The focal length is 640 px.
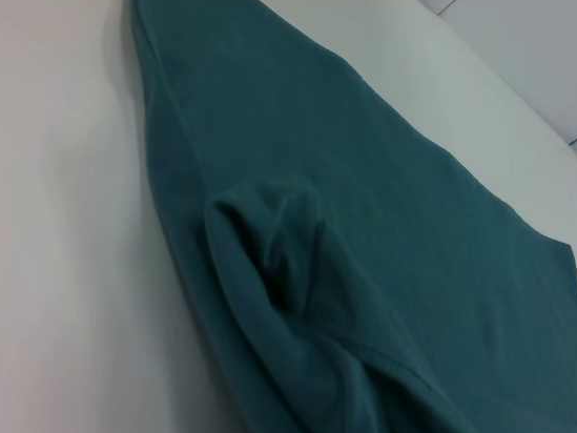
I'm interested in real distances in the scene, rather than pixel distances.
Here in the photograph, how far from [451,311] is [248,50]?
21.2 cm

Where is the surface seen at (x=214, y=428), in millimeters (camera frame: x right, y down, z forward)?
(-26, 75, 226)

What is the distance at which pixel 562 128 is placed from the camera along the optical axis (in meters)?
1.063

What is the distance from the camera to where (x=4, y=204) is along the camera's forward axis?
0.218 m

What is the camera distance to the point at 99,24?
0.316 metres

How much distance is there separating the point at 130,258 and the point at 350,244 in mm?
157

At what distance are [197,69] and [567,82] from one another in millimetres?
813

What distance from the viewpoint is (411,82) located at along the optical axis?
2.099ft

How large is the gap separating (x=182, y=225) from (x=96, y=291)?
5.3 centimetres

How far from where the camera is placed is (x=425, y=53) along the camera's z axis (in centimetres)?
74.3

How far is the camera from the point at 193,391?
9.01 inches

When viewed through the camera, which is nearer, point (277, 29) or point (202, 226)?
point (202, 226)

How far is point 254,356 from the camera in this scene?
25.3 centimetres

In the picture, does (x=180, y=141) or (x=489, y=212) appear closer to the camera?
(x=180, y=141)

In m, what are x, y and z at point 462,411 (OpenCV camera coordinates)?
(0.096, 0.107, 0.352)

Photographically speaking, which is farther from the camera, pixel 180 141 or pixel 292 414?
pixel 180 141

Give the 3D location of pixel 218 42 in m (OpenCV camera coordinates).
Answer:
(-0.042, -0.104, 0.388)

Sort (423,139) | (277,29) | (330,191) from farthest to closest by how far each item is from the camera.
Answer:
(423,139) > (277,29) > (330,191)

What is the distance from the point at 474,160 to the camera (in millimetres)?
646

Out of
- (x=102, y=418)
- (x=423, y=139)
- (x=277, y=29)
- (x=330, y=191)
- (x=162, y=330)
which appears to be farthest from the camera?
(x=423, y=139)

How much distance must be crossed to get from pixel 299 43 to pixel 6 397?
1.166 feet

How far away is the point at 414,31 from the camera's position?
76.4 cm

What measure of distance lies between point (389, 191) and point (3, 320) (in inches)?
11.92
